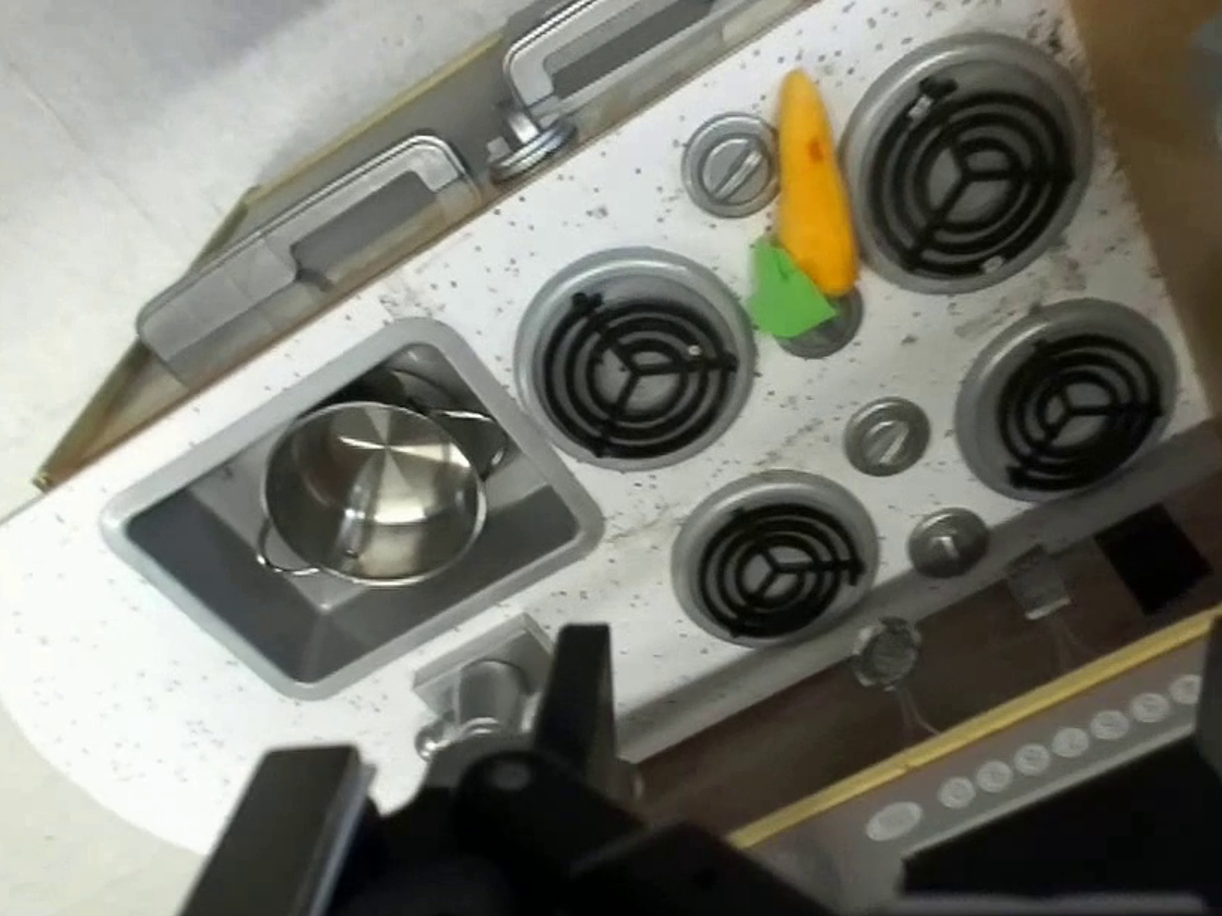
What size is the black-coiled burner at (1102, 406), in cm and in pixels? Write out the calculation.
Physical span ≈ 9.2 cm
Edge pixels: (1000, 427), (1161, 395)
Apparent span = sqrt((1161 - 1000)^2 + (427 - 395)^2) = 164 px
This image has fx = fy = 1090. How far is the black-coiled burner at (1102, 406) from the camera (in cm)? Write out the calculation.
Distance from the camera = focal length * physical span / apparent span = 1090 * 9.2 / 164 = 61.1 cm
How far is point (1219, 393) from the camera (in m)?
0.61
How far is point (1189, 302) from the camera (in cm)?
57.1
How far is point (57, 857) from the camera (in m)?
1.53
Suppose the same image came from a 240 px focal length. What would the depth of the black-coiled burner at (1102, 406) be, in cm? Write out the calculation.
Distance from the camera = focal length * physical span / apparent span = 240 * 9.2 / 164 = 13.5 cm
